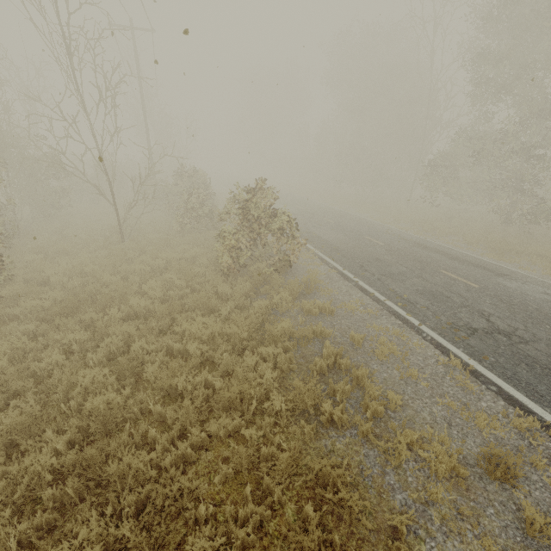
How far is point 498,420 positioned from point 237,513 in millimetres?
4586

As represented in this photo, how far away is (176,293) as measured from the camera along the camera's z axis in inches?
330

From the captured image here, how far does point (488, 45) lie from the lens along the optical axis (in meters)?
14.4

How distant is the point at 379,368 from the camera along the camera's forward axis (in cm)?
592

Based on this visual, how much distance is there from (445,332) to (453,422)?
273cm

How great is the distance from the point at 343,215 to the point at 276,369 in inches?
677

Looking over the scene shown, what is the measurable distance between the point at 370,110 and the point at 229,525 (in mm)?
34111

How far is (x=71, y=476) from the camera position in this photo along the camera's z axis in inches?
140

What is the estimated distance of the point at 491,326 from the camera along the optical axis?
716 centimetres

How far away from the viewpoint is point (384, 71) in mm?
26516

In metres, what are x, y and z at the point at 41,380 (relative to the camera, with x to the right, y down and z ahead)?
(-4.65, 2.08, 5.48)

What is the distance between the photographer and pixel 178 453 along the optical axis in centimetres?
402

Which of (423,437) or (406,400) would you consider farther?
(406,400)

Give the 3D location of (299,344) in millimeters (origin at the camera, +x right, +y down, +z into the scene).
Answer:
(566, 1656, 6582)

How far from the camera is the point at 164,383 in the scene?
16.4 feet

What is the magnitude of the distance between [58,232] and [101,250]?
16.0 ft

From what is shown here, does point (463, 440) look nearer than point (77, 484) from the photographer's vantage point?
No

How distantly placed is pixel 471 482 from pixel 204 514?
364cm

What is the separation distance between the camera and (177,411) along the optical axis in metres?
4.45

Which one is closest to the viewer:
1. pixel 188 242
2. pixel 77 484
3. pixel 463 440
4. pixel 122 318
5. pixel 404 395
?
pixel 77 484

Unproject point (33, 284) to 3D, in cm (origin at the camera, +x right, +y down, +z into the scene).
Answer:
(-762, 28, 866)

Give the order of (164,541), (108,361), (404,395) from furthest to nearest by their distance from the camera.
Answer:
(108,361) > (404,395) > (164,541)

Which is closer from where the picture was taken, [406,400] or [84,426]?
[84,426]
